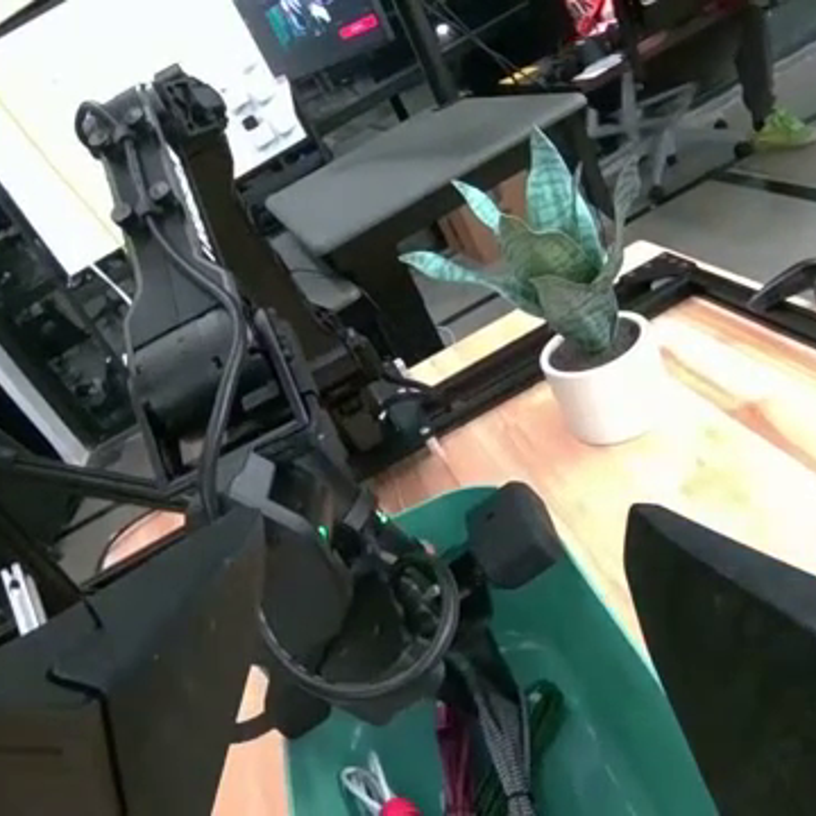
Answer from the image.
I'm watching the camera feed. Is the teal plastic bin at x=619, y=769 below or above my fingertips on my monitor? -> In the image, the teal plastic bin at x=619, y=769 is below the fingertips.
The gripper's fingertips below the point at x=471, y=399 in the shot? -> Yes.
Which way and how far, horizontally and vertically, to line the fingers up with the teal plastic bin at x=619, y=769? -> Adjust 4.6 in to the right and 10.4 in down.
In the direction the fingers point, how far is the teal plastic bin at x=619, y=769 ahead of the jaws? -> Around 8.0 in to go.
